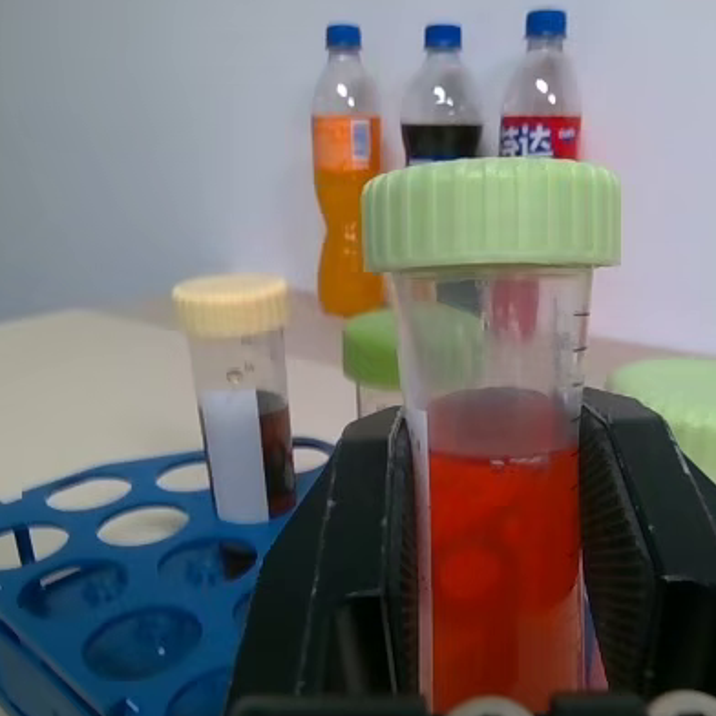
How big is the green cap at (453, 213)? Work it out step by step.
True size ≈ 3.0 cm
Edge pixels: (362, 216), (619, 210)
Apparent size = √((619 − 362)² + (216 − 210)²) = 257 px
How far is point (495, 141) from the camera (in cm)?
59.8
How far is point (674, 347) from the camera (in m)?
0.577
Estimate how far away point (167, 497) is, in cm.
24.3
